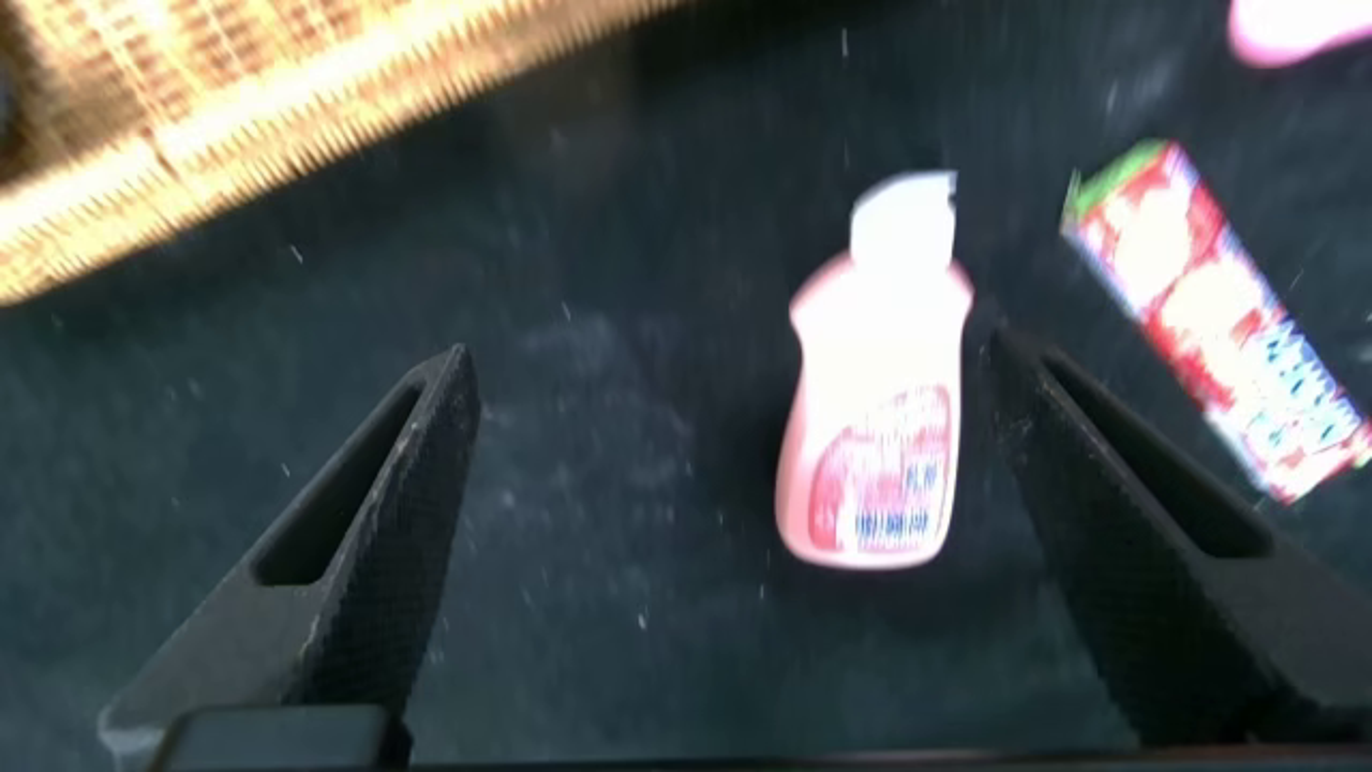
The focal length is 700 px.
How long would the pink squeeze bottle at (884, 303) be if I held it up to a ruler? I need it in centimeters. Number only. 11.5
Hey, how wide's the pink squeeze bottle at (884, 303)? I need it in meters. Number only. 0.046
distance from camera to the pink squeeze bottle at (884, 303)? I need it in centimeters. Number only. 19.3
